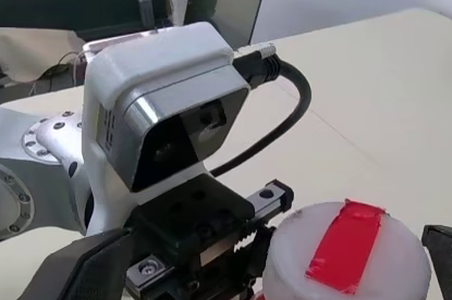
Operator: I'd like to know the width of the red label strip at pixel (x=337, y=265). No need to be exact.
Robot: 0.01 metres
